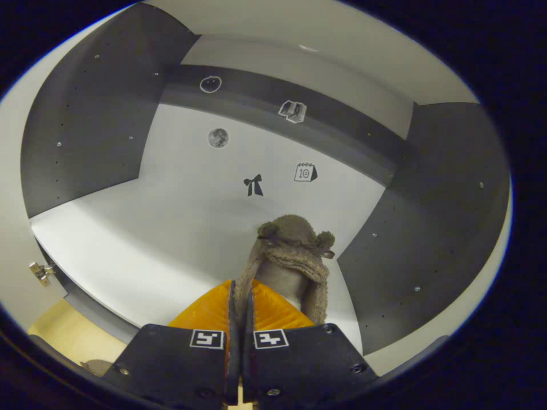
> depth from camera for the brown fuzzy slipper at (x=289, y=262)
14.3cm
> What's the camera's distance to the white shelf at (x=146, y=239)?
19.5cm
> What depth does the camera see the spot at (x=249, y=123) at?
28.6cm
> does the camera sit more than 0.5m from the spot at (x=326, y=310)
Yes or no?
no
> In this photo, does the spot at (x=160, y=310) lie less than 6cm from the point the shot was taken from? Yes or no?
no
